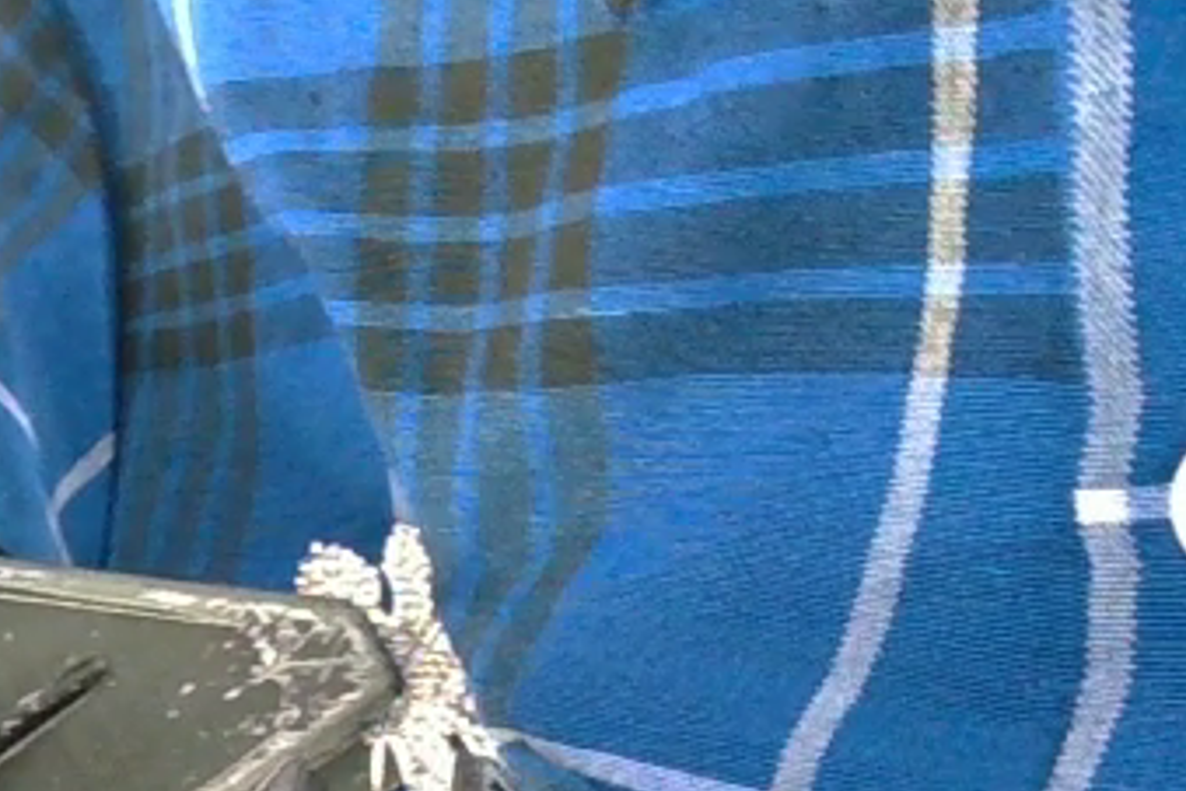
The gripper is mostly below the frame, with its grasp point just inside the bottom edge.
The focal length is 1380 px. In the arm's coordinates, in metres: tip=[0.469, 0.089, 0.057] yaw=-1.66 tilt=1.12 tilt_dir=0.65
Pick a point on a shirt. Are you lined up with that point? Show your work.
Shirt: pixel (746, 187)
Where the gripper would land, going straight down: (531, 750)
Offset right in the image ≈ 0.023 m
Offset up in the image ≈ 0.062 m
Image right, in the arm's axes = (cos(yaw), sin(yaw)) = (cos(-1.66), sin(-1.66)) = (-0.089, -0.996)
Image up, in the arm's axes = (-sin(yaw), cos(yaw)) = (0.996, -0.089)
Move = offset right × image right + offset up × image up = 0.023 × (-0.089, -0.996) + 0.062 × (0.996, -0.089) = (0.060, -0.028) m
Goal = tip + move = (0.469, 0.089) + (0.060, -0.028) = (0.529, 0.061) m
Distance to move = √(0.060² + (-0.028)²) = 0.066 m
Lined up (within 0.02 m)? 0.066 ≥ 0.02, so no
